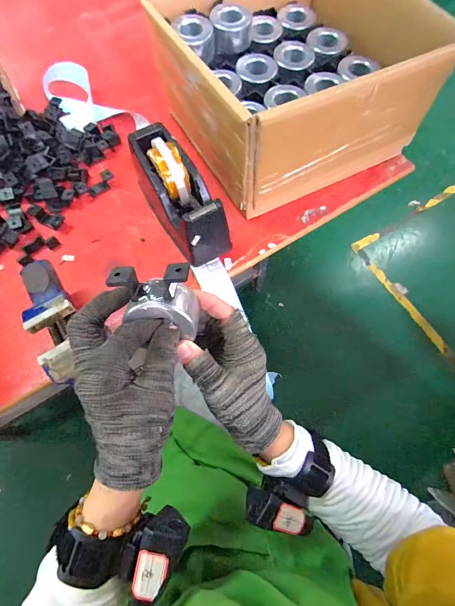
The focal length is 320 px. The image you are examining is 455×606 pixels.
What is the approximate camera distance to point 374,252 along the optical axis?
1371 millimetres

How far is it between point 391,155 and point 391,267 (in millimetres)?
953

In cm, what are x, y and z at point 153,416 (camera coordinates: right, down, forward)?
(-5.4, 8.3, 23.2)

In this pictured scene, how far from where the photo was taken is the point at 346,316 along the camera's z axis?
1.453 metres

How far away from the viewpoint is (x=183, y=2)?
482 millimetres

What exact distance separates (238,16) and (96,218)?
36.9 centimetres

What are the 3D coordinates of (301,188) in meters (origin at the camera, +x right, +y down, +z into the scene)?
(0.114, -0.176, 0.490)

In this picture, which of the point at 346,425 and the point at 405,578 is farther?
the point at 346,425

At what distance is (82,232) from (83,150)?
16.4 cm

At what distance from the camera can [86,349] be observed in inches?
9.84

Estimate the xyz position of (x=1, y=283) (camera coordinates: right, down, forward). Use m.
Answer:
(-0.340, -0.029, 0.481)

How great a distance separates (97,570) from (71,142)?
0.607 m

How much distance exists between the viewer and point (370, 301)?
138.4 centimetres

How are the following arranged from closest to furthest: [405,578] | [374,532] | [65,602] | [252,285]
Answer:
[65,602], [405,578], [374,532], [252,285]

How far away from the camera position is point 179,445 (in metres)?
0.511

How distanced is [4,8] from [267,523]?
1.237 meters

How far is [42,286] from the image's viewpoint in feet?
1.287

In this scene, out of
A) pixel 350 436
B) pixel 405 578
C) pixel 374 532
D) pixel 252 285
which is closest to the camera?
pixel 405 578

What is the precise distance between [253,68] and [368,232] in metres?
1.073

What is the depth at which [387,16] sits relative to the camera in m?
0.491

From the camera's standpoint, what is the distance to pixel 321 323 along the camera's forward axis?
1523mm

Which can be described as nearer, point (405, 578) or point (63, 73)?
point (405, 578)

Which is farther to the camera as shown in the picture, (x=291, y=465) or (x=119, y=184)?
(x=119, y=184)
